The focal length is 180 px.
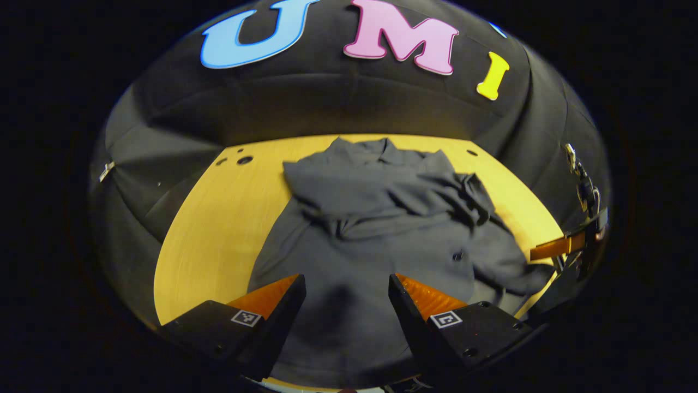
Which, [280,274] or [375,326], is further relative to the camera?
[280,274]

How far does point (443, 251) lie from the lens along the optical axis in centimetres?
23.6

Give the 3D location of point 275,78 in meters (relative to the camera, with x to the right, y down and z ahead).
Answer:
(-0.195, -0.372, 0.326)

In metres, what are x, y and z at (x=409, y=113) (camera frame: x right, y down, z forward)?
(0.212, -0.341, 0.506)

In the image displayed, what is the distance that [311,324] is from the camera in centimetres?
16.1

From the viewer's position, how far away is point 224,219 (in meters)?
0.294

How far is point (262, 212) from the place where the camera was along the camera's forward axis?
1.021 ft

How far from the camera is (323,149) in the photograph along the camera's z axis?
1.642 feet

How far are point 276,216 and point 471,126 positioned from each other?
0.831 metres

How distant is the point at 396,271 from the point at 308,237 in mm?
145

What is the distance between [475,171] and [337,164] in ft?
1.497

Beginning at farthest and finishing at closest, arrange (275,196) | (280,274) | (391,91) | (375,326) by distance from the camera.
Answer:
1. (391,91)
2. (275,196)
3. (280,274)
4. (375,326)

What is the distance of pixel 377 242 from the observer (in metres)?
0.256

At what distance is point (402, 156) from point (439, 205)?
241 mm

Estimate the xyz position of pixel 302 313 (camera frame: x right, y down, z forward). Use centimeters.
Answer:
(-5.7, 16.0, 17.3)

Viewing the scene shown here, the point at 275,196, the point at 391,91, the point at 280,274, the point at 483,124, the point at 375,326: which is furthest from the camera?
the point at 483,124

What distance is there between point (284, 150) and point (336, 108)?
0.710ft

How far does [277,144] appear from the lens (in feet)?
1.747

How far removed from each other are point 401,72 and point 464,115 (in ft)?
1.142

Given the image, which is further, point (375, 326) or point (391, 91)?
point (391, 91)

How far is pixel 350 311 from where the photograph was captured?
7.00 inches

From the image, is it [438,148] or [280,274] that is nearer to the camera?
[280,274]

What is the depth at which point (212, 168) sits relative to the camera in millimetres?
444
